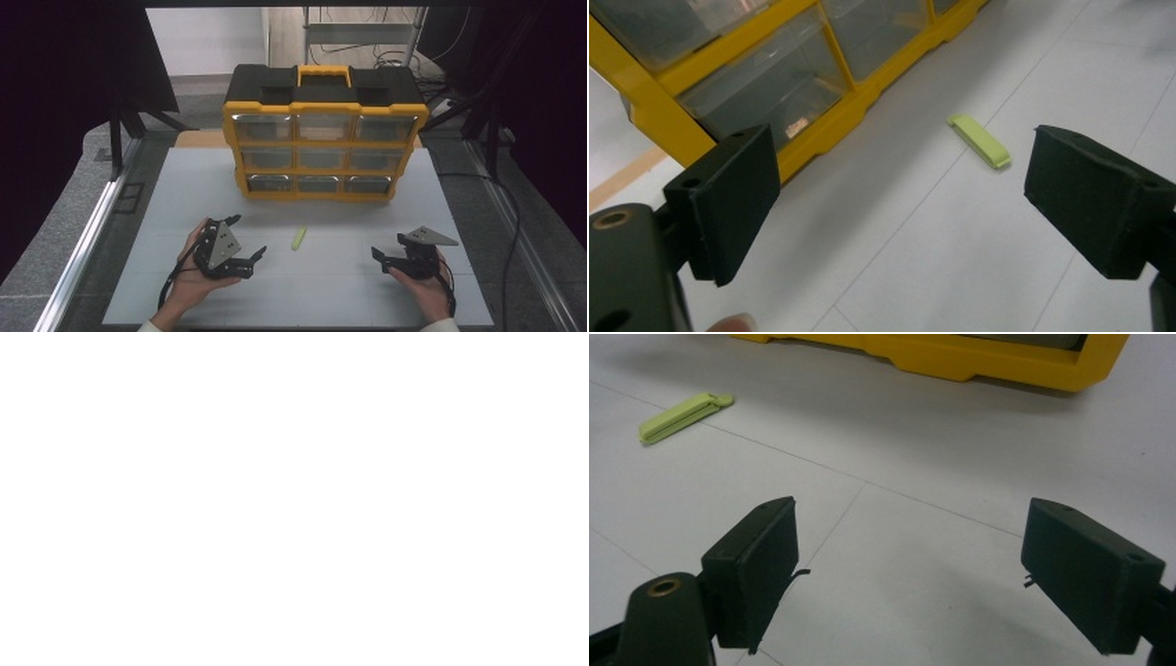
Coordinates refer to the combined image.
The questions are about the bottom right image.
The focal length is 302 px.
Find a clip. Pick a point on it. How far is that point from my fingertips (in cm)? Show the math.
Where the fingertips would meet: pixel (905, 517), depth ~ 11.2 cm
Clip: pixel (682, 417), depth ~ 20.8 cm
Forward = object depth - fingertip depth = 20.8 - 11.2 = 9.6 cm
Right of the fingertips ~ -14.8 cm
Down from the fingertips ~ -6.4 cm
Total distance = sqrt(forward**2 + right**2 + down**2) = sqrt(9.6**2 + (-14.8)**2 + (-6.4)**2) = 18.8 cm
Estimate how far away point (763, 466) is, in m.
0.180
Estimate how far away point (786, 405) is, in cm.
21.4
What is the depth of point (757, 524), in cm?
7.7
